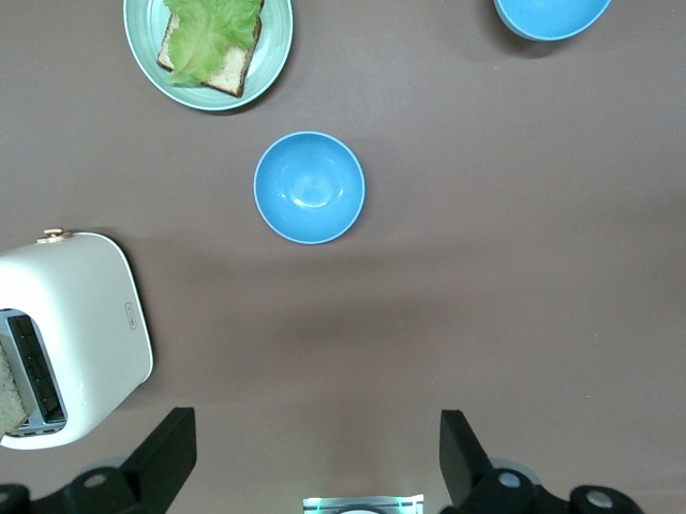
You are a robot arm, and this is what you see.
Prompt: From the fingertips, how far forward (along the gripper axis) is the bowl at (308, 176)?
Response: 0.38 metres

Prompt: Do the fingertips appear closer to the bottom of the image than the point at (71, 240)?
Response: yes

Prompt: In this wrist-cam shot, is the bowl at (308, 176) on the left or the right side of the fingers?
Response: left

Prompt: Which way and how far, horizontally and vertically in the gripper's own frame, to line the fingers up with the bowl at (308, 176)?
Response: 0.04 metres left / 0.14 metres up

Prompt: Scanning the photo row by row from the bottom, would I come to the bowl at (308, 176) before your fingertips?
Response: no

